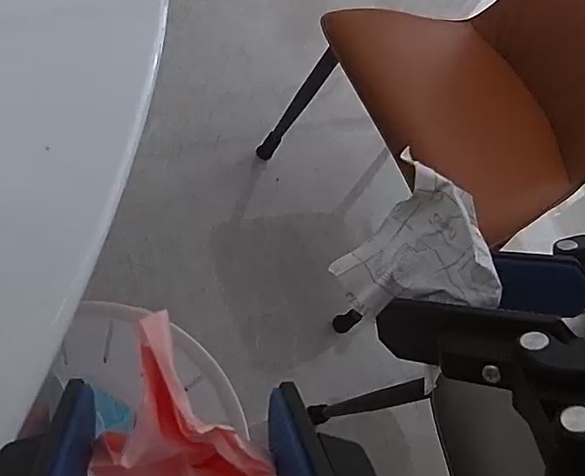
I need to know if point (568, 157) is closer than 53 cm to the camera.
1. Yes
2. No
2.
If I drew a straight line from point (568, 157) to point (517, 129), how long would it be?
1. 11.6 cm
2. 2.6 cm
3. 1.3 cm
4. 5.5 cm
1.
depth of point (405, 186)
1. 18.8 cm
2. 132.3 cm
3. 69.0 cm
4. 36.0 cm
2.
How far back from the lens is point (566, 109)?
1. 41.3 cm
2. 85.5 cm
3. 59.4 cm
2.
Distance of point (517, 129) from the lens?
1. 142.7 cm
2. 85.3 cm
2.
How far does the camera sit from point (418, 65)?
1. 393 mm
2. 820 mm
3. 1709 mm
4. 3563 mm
2.
